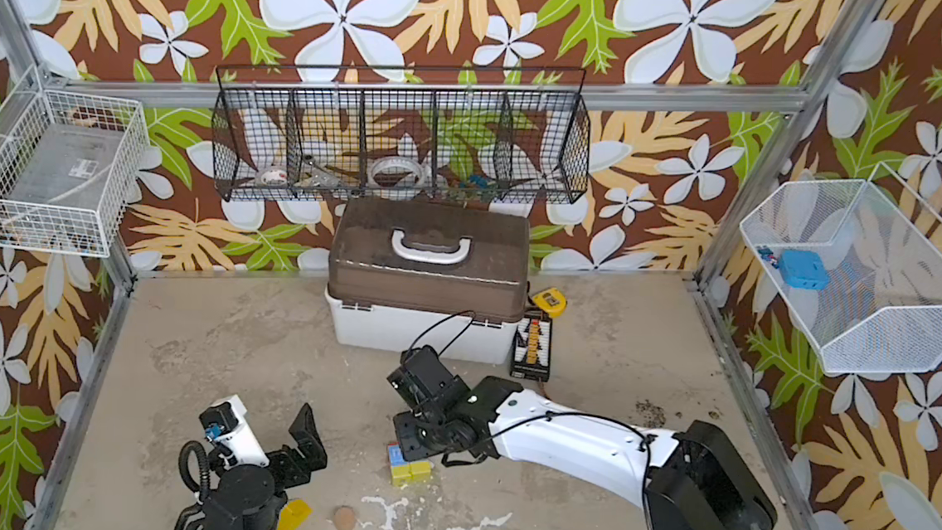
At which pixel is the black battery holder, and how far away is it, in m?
(532, 342), 1.103 m
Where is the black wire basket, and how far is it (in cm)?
(365, 134), 98.5 cm
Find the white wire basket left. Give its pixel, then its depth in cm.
(62, 172), 87.3 cm
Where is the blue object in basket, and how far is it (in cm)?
(803, 269), 87.0 cm
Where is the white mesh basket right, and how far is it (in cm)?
(902, 290), 79.2 cm
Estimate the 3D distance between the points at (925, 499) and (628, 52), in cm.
71.5
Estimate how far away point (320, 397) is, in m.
1.050
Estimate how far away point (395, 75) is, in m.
0.936
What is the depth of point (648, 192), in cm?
112.0
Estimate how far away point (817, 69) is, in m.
0.919
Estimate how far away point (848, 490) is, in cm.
89.0
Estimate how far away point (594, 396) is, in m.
1.054
